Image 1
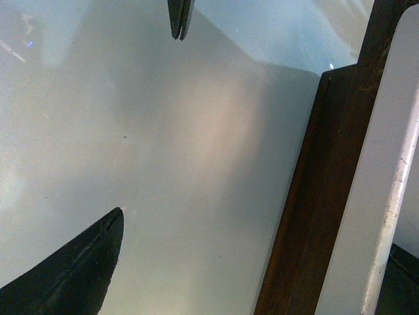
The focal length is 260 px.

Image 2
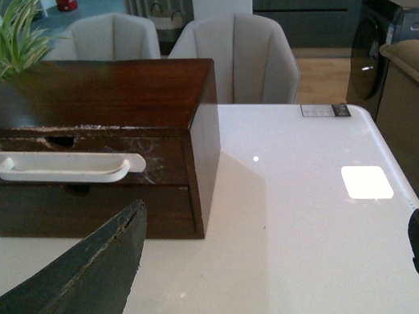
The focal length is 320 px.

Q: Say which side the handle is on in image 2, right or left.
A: left
